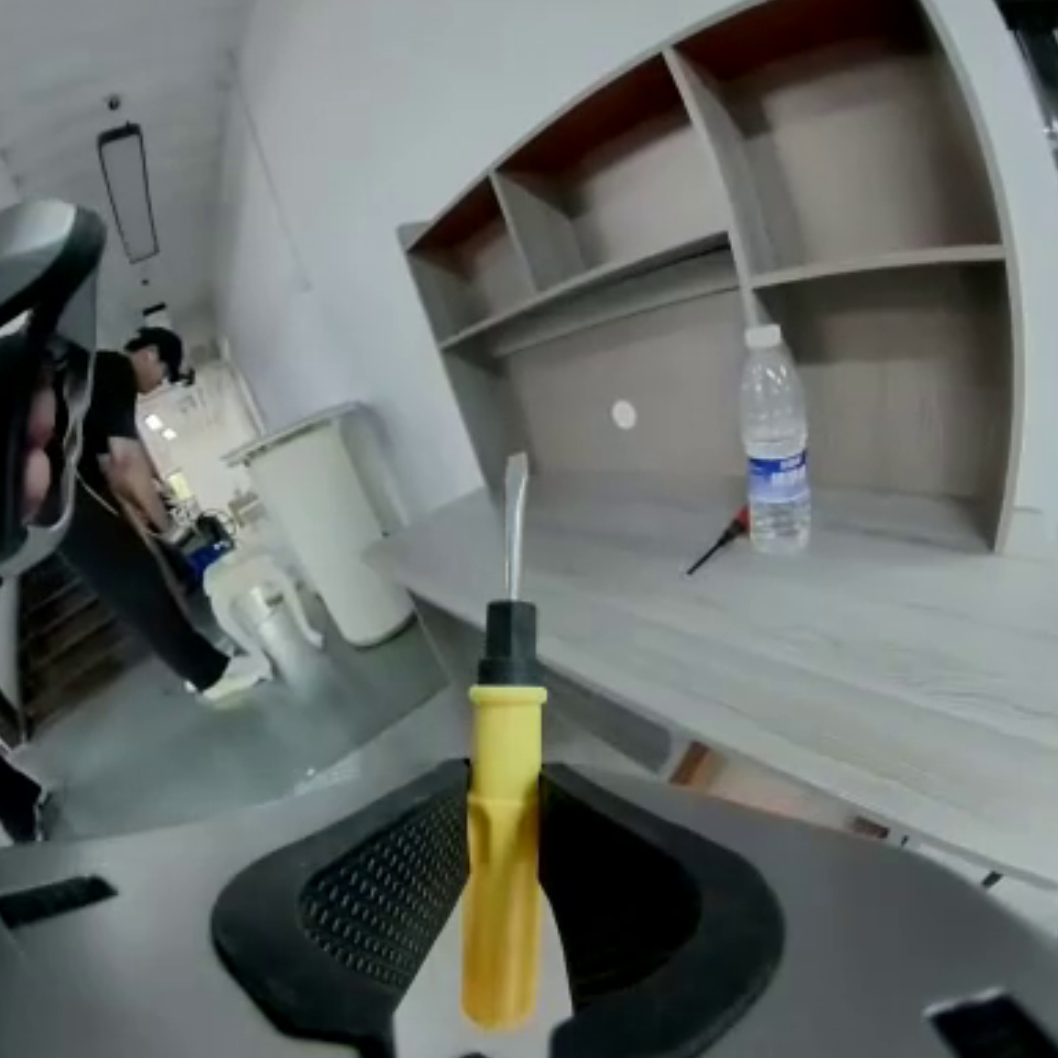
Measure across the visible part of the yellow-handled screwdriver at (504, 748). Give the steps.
Real size ≈ 1.8 cm
Edge pixels: (473, 748), (542, 749)
Size in pixels = √((542 - 473)² + (749 - 748)²) = 69 px
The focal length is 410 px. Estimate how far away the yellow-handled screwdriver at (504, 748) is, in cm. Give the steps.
Depth = focal length · real size / size in pixels = 410 · 1.8 / 69 = 10.7 cm
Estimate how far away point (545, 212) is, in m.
0.513
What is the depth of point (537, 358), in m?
0.756
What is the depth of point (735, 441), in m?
0.545
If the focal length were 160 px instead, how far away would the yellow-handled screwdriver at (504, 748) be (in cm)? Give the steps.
Depth = focal length · real size / size in pixels = 160 · 1.8 / 69 = 4.2 cm
